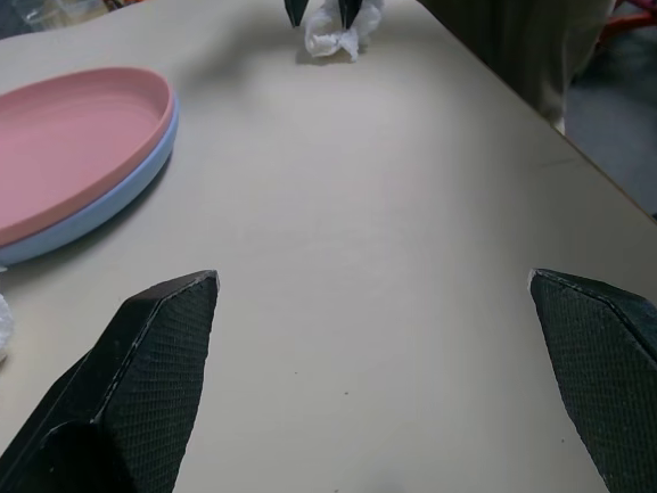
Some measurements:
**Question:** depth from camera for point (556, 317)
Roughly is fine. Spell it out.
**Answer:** Nine centimetres

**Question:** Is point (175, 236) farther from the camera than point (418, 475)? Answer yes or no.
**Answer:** Yes

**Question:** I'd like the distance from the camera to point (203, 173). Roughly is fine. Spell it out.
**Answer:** Twenty-seven centimetres

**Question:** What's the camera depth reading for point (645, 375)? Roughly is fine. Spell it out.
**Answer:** Six centimetres

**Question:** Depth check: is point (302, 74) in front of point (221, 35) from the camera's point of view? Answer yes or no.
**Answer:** Yes

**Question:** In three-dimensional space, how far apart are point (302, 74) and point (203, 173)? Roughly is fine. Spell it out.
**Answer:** Twelve centimetres

